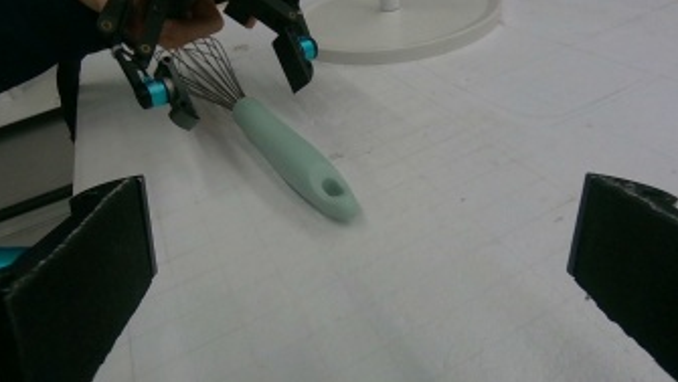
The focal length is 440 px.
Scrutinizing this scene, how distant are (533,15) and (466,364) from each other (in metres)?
0.345

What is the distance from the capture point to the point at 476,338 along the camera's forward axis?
16.9cm

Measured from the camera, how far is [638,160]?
0.755 ft

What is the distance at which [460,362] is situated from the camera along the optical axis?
163 millimetres

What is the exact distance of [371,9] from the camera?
0.445 m

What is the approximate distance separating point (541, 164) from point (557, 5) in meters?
0.243

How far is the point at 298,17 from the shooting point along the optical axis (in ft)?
0.953

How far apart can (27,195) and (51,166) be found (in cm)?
16.1

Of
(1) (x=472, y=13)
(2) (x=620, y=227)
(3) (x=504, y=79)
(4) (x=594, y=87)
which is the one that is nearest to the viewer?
(2) (x=620, y=227)

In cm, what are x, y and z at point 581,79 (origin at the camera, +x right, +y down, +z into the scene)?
(16.1, -7.5, 29.9)

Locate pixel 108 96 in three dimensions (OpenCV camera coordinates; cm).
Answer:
(-22.2, -9.1, 40.5)

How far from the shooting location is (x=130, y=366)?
17.8 cm

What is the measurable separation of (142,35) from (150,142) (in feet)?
0.340

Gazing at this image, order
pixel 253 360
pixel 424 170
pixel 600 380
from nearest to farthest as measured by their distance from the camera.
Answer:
1. pixel 600 380
2. pixel 253 360
3. pixel 424 170

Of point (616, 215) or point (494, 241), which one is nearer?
point (616, 215)

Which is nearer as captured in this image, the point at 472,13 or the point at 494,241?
the point at 494,241

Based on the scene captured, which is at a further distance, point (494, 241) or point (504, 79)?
point (504, 79)

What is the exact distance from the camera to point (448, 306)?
0.181 m

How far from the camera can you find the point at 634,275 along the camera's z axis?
0.258 ft

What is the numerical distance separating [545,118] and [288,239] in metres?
0.172

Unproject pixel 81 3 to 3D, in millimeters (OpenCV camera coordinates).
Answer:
(-187, -137, 302)

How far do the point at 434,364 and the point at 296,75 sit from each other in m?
0.202

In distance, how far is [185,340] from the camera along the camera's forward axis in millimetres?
185
